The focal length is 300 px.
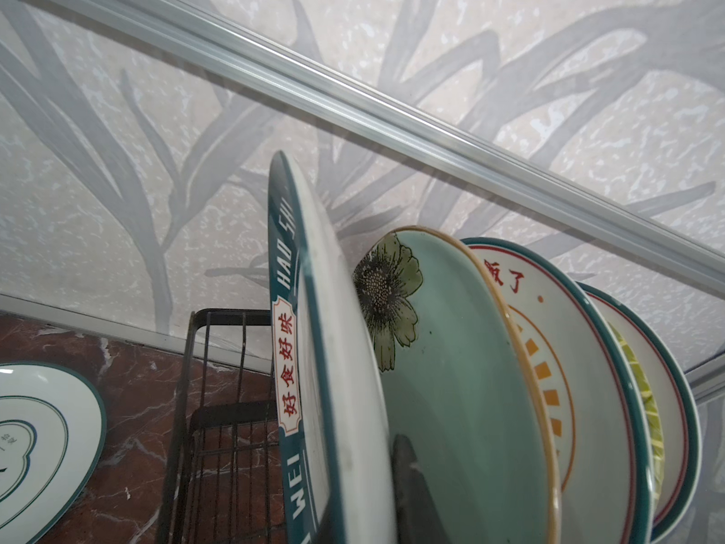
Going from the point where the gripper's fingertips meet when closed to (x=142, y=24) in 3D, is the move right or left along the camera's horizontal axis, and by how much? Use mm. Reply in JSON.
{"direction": "left", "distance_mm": 157}

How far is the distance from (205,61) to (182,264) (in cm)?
25.0

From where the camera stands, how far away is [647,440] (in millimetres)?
106

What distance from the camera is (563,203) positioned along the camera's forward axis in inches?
11.18

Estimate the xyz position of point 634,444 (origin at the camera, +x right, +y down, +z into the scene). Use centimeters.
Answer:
(10.3, 6.1, 10.9)

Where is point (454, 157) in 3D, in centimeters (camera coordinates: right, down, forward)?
(8.1, -9.4, 26.6)

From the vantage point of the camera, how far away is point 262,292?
1.406ft

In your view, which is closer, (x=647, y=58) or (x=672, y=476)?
(x=672, y=476)

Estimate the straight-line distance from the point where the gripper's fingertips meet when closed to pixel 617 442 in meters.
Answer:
0.100

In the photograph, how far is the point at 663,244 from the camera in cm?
29.4

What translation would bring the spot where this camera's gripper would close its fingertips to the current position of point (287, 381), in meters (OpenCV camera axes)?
(-0.050, 0.010, 0.092)

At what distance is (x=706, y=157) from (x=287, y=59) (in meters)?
0.393

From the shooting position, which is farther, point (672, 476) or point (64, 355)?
point (64, 355)

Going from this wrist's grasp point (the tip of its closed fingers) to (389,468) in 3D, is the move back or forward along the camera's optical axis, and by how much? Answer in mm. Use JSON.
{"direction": "back", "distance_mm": 23}

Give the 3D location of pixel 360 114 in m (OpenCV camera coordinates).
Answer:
(-0.001, -0.119, 0.248)

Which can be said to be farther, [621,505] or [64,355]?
[64,355]

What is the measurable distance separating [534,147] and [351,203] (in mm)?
189

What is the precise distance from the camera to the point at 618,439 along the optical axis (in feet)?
0.381

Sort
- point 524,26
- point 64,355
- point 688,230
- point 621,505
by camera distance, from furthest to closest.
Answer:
point 64,355, point 688,230, point 524,26, point 621,505

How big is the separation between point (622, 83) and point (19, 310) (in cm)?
73.0

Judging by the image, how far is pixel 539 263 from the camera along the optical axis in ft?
0.507

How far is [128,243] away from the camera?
38.8 centimetres

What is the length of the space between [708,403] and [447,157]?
1.951 ft

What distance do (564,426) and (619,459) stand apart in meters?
0.031

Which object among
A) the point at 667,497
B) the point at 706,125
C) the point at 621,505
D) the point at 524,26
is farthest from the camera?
the point at 706,125

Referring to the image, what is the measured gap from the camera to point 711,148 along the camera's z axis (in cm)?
27.4

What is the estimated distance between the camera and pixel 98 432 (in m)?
0.351
